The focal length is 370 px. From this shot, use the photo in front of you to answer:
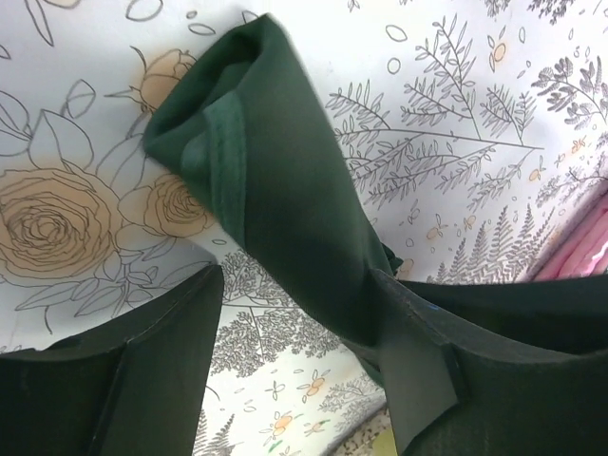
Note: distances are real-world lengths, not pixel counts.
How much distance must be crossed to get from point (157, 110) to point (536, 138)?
0.707 feet

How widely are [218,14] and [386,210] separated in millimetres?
116

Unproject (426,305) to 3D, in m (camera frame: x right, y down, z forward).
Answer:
(0.036, 0.020, 0.102)

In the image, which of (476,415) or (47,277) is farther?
(47,277)

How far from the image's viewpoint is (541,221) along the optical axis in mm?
285

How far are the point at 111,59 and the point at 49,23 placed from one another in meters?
0.014

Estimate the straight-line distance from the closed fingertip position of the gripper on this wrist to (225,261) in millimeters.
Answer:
28

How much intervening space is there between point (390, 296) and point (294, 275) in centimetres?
3.7

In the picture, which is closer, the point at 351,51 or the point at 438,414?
the point at 438,414

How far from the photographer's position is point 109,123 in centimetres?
10.4

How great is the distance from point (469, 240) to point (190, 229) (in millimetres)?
187

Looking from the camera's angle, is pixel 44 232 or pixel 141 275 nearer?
pixel 44 232

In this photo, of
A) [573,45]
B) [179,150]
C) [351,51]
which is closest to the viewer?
[179,150]

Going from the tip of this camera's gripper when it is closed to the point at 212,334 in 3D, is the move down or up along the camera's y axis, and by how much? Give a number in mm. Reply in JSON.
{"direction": "down", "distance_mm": 20}

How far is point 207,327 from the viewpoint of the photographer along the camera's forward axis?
5.09 inches

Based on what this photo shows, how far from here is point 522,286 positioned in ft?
0.514

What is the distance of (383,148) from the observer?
16.2 cm

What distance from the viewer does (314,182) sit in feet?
0.412

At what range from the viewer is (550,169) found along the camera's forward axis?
9.79 inches

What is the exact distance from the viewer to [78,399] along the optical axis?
5.6 cm

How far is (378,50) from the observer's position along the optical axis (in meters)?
0.135

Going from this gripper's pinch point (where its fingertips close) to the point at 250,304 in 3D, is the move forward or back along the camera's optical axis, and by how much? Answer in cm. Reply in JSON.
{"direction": "forward", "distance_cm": 2.2}

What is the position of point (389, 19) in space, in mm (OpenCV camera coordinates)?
(33, -75, 130)

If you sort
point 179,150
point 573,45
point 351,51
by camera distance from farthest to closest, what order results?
1. point 573,45
2. point 351,51
3. point 179,150

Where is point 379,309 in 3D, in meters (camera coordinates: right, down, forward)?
(0.029, 0.027, 0.131)

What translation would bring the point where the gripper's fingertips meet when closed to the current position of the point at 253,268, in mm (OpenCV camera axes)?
(-17, -2, 11)

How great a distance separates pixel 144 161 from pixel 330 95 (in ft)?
0.223
